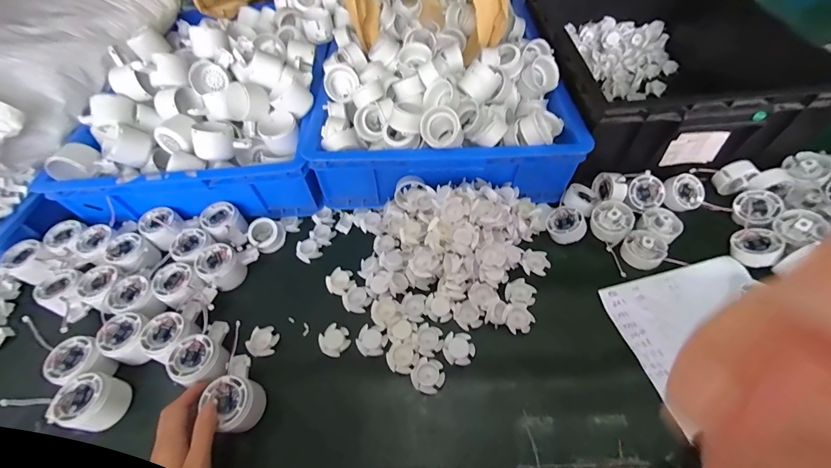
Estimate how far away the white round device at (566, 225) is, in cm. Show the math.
Edges: (546, 225), (587, 225)
Actual size ≈ 6.4 cm
Apparent size = 587 - 546 = 41 px
Focal length ≈ 350 px
Distance from the camera = focal length * actual size / apparent size = 350 * 6.4 / 41 = 54.6 cm
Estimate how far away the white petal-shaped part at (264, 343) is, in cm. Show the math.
Edges: (244, 342), (278, 342)
Actual size ≈ 4.6 cm
Apparent size = 278 - 244 = 34 px
Distance from the camera = focal length * actual size / apparent size = 350 * 4.6 / 34 = 47.4 cm
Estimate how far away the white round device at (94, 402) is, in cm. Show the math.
Edges: (50, 402), (131, 402)
Actual size ≈ 9.9 cm
Apparent size = 131 - 50 = 81 px
Distance from the camera = focal length * actual size / apparent size = 350 * 9.9 / 81 = 42.8 cm
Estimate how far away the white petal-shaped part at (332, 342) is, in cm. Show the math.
Edges: (346, 327), (322, 352)
Actual size ≈ 4.7 cm
Apparent size = sqrt((346 - 322)^2 + (352 - 327)^2) = 35 px
Distance from the camera = focal length * actual size / apparent size = 350 * 4.7 / 35 = 47.0 cm
